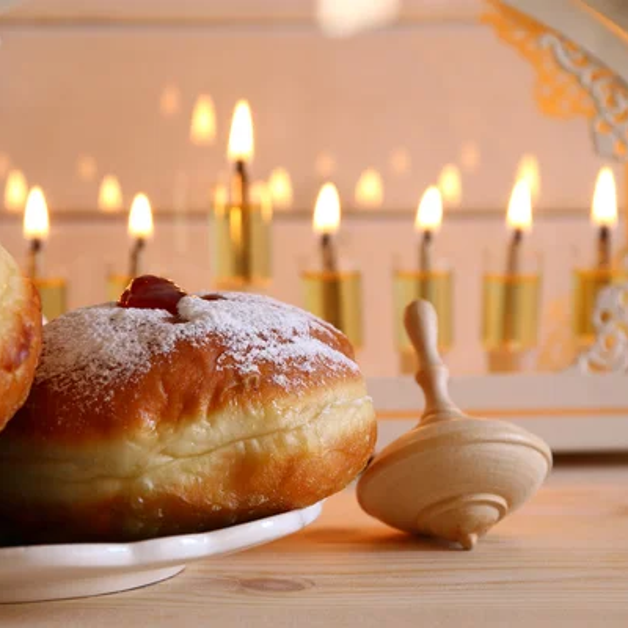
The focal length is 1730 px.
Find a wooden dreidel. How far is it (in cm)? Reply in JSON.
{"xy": [451, 460], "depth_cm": 40.8}
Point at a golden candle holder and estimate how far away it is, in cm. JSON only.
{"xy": [511, 314], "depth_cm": 56.3}
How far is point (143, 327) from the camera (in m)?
0.392
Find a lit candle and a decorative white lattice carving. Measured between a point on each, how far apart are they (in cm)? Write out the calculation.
Lit candle: pixel (242, 184), depth ≈ 56.0 cm
Decorative white lattice carving: pixel (625, 120), depth ≈ 53.1 cm
Offset in the image plane ≈ 12.0 cm
Depth offset = 56.0 - 53.1 = 2.9 cm
Distance = sqrt(offset in the image plane^2 + depth offset^2) = sqrt(12.0^2 + 2.9^2) = 12.3 cm
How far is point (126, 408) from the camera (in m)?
0.373
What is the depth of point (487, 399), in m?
0.525
